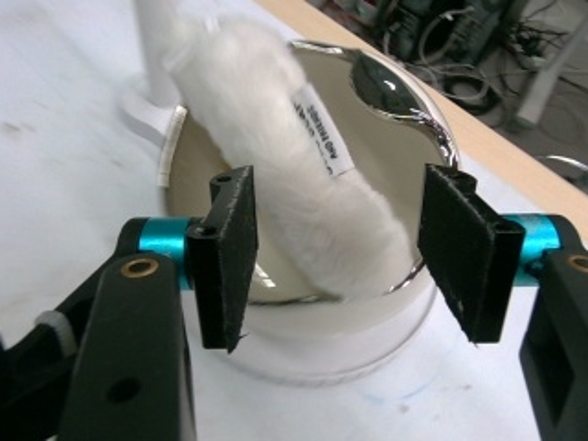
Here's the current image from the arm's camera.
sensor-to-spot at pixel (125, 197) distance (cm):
25.2
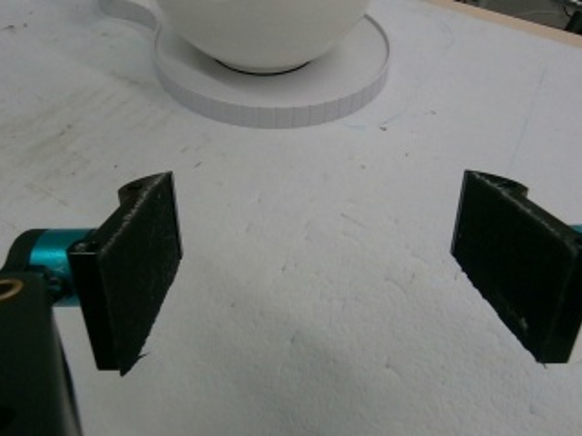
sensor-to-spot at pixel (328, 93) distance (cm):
24.3
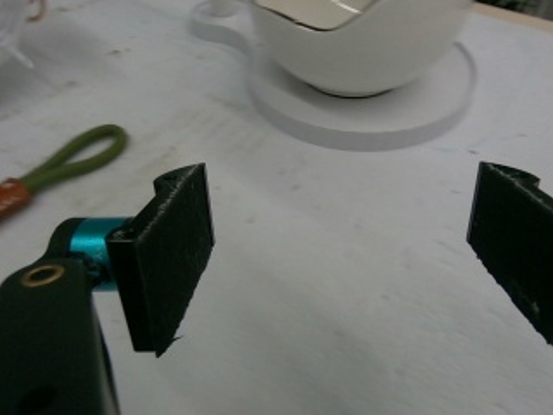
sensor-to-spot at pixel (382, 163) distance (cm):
22.3
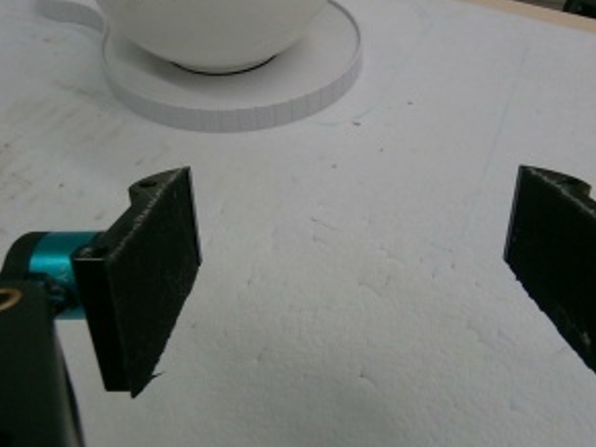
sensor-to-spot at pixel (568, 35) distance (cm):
31.8
